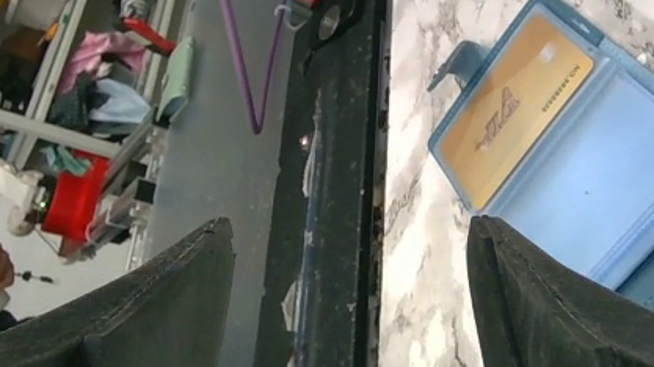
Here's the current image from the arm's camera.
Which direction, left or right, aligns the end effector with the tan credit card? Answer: My answer: right.
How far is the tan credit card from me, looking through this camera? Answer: It's roughly 0.281 m from the lens.
